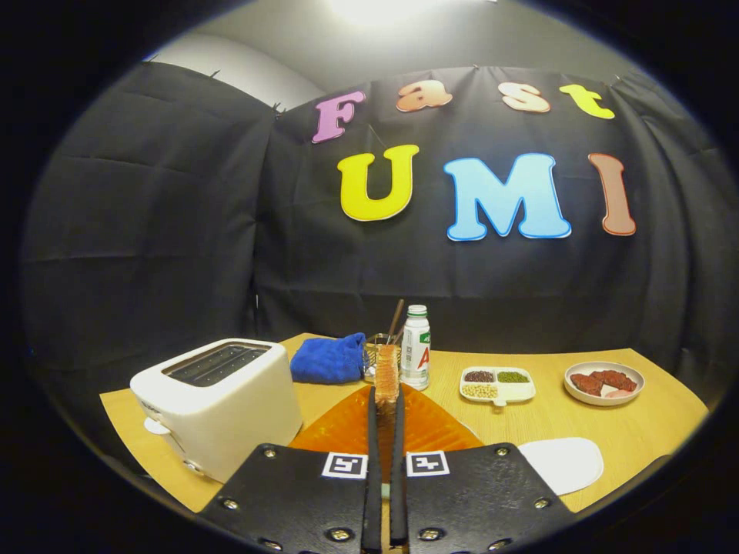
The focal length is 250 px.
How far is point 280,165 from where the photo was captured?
1027 mm

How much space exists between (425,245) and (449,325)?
0.939 feet

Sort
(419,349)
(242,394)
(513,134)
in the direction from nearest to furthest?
1. (242,394)
2. (419,349)
3. (513,134)

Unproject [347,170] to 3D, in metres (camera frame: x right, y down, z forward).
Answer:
(-0.090, -0.464, 0.879)

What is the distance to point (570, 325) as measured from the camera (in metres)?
0.543

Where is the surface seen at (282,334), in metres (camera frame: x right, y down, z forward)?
(-0.379, 0.277, 1.014)

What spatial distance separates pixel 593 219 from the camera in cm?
48.7

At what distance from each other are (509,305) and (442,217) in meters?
0.358

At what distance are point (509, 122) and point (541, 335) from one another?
796 millimetres

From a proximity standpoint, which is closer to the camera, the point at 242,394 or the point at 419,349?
the point at 242,394

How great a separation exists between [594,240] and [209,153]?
144.7 centimetres

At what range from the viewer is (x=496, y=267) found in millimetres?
637

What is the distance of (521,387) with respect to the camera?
40.6 cm

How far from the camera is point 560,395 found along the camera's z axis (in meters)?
0.348

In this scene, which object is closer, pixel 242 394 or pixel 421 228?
pixel 242 394

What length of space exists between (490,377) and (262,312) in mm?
958

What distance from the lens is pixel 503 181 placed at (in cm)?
61.7

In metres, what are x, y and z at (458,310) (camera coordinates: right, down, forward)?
(0.256, 0.110, 0.691)

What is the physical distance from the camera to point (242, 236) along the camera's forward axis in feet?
3.338

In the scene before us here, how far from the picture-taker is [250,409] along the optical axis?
0.685 ft

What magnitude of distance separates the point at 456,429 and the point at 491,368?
54.6cm

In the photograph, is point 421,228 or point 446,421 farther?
point 421,228

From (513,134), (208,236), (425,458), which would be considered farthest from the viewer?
(208,236)
